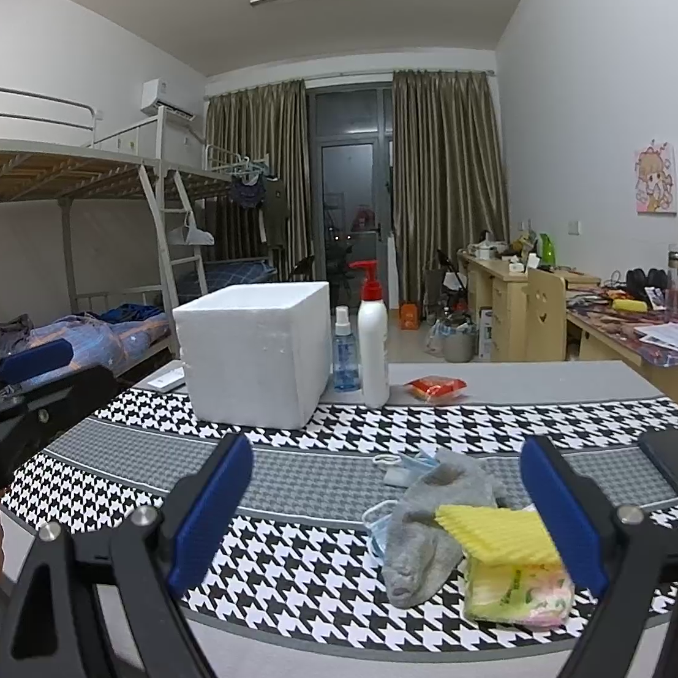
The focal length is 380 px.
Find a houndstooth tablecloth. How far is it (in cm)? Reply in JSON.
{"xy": [293, 555], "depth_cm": 26.1}
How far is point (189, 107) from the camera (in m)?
3.23
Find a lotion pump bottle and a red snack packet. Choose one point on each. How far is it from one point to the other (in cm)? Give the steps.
Lotion pump bottle: at (374, 340), depth ≈ 48.9 cm
Red snack packet: at (436, 387), depth ≈ 52.3 cm
Gap in the image plane ≈ 10.9 cm
Depth gap = 52.3 - 48.9 = 3.4 cm
Straight-line distance = √(gap in the image plane² + depth gap²) = √(10.9² + 3.4²) = 11.4 cm
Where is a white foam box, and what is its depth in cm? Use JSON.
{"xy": [256, 353], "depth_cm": 43.0}
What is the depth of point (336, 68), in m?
3.40
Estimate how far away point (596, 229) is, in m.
1.84
